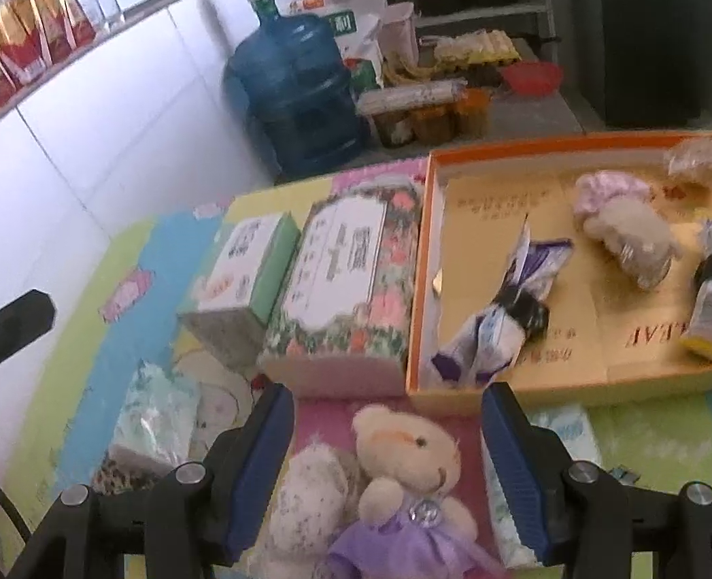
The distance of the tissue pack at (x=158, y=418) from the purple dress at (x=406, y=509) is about 7 inches.
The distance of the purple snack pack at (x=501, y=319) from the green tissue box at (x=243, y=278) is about 6 inches.
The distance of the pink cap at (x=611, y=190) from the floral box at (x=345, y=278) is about 8 inches.
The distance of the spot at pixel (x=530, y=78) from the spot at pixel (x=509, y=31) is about 40 inches.
